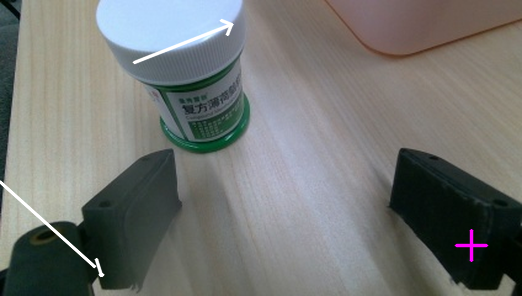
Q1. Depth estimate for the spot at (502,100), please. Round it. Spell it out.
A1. Twelve centimetres

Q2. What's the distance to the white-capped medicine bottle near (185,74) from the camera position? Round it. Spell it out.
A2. Seven centimetres

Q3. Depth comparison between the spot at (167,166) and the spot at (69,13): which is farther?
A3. The spot at (69,13)

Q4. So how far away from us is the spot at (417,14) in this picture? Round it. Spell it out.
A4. Eleven centimetres

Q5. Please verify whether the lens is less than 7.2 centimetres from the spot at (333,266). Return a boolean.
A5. False

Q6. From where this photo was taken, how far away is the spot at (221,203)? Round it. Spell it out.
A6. Ten centimetres

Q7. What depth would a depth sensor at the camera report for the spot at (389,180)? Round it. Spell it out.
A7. Eleven centimetres

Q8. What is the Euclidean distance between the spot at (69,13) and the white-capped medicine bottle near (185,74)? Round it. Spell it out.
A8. Fourteen centimetres

